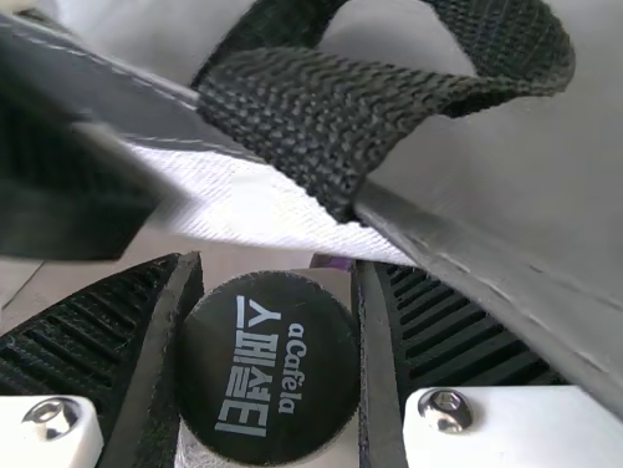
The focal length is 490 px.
Question: Estimate the distance from the camera to the spot at pixel (154, 176). Give it in cm. Tell me briefly.
Answer: It's 12 cm away.

Question: How far does the camera sit from the spot at pixel (316, 392) (cm)? Tell me briefly.
Answer: 9 cm, roughly.

Question: Given 15 cm, is the spot at pixel (220, 410) nearer the camera than that? True or false?
Answer: True

Question: ok so the spot at pixel (299, 347) and the spot at pixel (124, 234), which one is further away from the camera in this shot
Tell me briefly.
Answer: My answer is the spot at pixel (124, 234).

Question: What depth does the camera see the spot at pixel (302, 232) at (cm)? Tell me briefly.
Answer: It's about 11 cm away.

